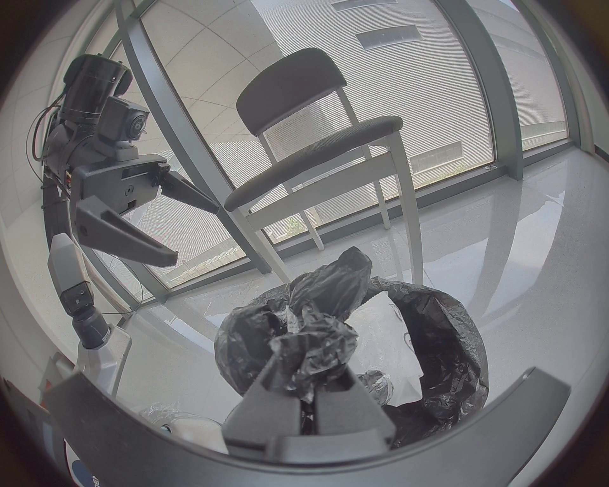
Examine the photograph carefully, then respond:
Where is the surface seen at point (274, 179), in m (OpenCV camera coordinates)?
(-0.049, -0.109, 0.264)

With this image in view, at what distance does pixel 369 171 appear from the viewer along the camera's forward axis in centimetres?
25.5

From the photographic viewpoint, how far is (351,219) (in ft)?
2.501

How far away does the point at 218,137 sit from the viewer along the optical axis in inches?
26.20

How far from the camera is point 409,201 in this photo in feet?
0.881

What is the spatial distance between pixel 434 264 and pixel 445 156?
0.591 m

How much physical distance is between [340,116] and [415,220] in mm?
483

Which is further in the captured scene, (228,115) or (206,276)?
(206,276)

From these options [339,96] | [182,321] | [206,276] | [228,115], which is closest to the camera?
[339,96]

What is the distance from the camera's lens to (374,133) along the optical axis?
0.202m

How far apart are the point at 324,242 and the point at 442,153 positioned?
2.487 feet

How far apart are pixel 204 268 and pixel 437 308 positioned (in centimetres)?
134.2

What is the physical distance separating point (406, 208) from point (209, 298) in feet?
3.739

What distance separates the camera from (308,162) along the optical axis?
24.1 cm

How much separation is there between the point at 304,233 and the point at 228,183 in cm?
48.4

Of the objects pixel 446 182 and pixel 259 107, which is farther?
pixel 446 182

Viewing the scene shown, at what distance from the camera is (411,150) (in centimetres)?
61.5

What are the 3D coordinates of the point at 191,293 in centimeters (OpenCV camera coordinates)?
(-90.6, 39.8, 112.4)

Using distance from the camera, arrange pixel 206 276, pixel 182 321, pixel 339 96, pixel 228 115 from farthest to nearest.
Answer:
pixel 206 276
pixel 182 321
pixel 228 115
pixel 339 96

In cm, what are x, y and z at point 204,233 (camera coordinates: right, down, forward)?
(-64.1, -6.5, 95.1)

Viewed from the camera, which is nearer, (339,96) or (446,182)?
(339,96)

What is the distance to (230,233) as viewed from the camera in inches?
29.85

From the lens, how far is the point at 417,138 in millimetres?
576
